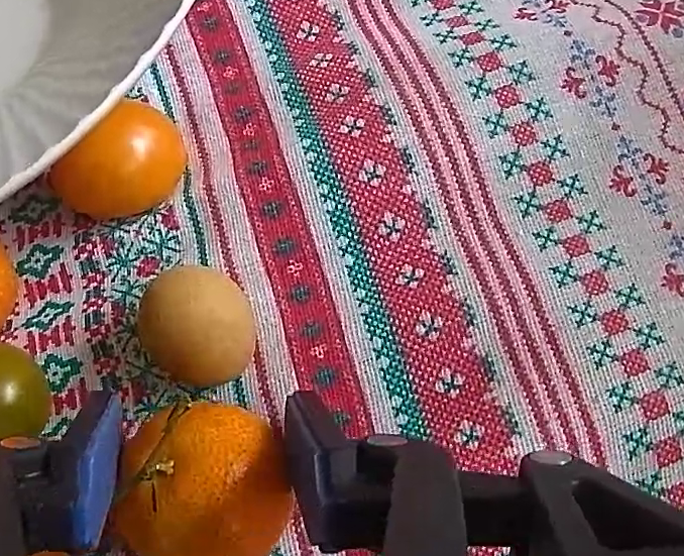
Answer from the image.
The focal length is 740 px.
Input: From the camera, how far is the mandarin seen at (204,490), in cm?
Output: 12.5 centimetres
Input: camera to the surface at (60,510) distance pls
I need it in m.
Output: 0.089 metres
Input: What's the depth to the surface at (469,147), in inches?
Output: 7.4 inches
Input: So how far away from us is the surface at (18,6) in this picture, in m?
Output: 0.235 metres
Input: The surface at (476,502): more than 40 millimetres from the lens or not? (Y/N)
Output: Y
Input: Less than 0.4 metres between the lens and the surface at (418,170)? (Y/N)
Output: Y
